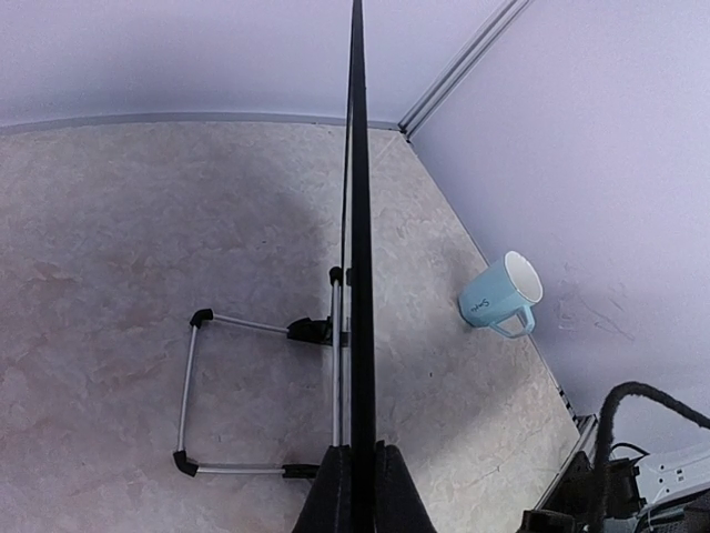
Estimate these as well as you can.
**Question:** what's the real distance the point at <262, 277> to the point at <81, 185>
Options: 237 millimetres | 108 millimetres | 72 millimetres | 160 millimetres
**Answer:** 237 millimetres

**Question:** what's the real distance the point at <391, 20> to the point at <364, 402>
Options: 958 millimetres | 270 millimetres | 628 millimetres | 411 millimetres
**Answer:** 628 millimetres

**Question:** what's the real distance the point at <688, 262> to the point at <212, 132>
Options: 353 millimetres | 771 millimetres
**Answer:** 771 millimetres

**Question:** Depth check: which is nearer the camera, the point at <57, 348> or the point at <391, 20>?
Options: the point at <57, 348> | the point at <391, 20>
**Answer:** the point at <57, 348>

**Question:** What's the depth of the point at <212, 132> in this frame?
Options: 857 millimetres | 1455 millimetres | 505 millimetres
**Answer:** 505 millimetres

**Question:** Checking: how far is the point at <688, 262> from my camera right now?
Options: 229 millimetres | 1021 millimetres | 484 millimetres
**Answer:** 484 millimetres

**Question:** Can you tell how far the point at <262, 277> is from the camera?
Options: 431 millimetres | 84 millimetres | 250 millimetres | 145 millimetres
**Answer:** 431 millimetres

